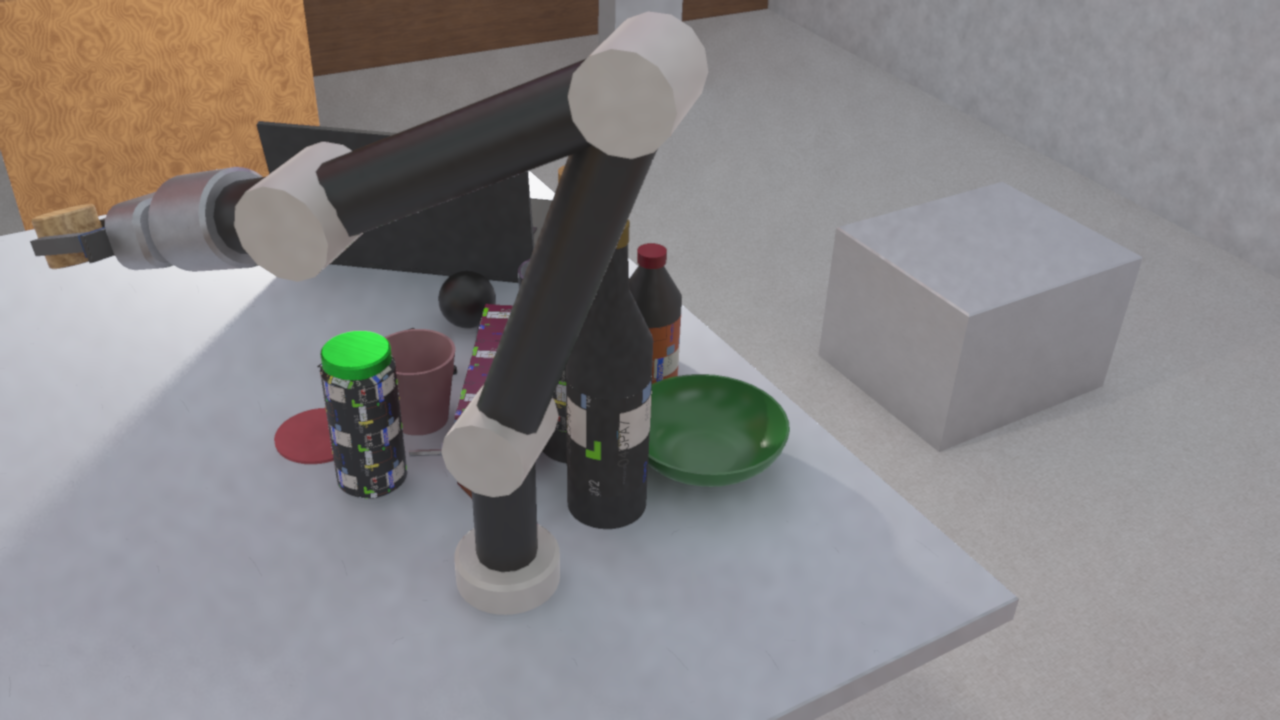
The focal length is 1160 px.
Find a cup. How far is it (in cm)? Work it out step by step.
Location: (426, 387)
Edges: (417, 329), (436, 430)
Apparent span = √((436 − 417)² + (430 − 329)²) = 103 px
Physical span ≈ 10.6 cm
Distance from the camera = focal length × physical span / apparent span = 1160 × 10.6 / 103 = 119.4 cm
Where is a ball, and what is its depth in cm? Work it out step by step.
Location: (465, 298)
Edges: (448, 321), (482, 276)
Apparent span = √((482 − 448)² + (321 − 276)²) = 56 px
Physical span ≈ 6.5 cm
Distance from the camera = focal length × physical span / apparent span = 1160 × 6.5 / 56 = 134.6 cm
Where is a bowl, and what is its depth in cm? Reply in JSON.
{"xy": [714, 429], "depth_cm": 120.4}
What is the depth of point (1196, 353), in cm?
299.2
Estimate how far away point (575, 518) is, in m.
1.09
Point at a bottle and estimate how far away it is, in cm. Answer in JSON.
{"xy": [609, 404], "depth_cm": 100.0}
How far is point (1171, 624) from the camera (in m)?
2.21
